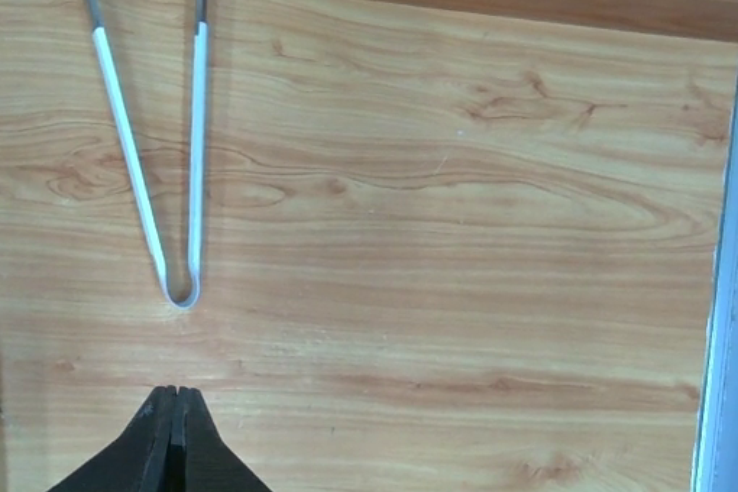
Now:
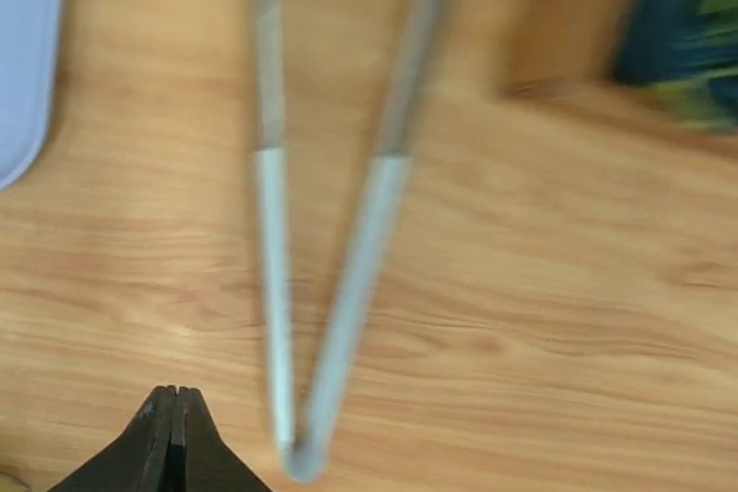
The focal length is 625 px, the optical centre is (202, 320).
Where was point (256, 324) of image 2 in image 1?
[128, 190]
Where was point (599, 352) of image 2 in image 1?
[433, 184]
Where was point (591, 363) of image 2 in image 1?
[428, 195]
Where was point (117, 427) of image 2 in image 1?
[27, 294]
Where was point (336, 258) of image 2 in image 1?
[183, 127]
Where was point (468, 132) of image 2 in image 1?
[267, 15]
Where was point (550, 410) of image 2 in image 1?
[405, 241]
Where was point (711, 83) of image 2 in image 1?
out of view
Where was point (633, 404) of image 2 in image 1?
[478, 228]
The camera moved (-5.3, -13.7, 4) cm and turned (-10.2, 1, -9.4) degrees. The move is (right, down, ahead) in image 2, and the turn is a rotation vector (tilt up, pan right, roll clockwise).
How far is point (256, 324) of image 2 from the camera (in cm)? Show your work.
Match in image 1: (128, 190)
Lens distortion: small
Corrected for the turn = (128, 190) rotated by (10.2, -1, 9.4) degrees = (145, 56)
Shift in y = 56 − 324 = -268 px
Pixels from centre = 56 − 320 = -264 px
Depth = (focal length × move down − pixels from centre × move ahead) / shift = (625 × (-13.7) − (-264) × 4) / (-268) = (-8562.5 − (-1056)) / (-268) = -7506.5 / (-268) = 28.0 cm
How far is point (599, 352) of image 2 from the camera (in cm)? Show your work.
Match in image 1: (433, 184)
Lens distortion: small
Corrected for the turn = (433, 184) rotated by (10.2, -1, 9.4) degrees = (461, 105)
Shift in y = 105 − 352 = -247 px
Pixels from centre = 105 − 320 = -215 px
Depth = (focal length × move down − pixels from centre × move ahead) / shift = (625 × (-13.7) − (-215) × 4) / (-247) = (-8562.5 − (-860)) / (-247) = -7702.5 / (-247) = 31.2 cm
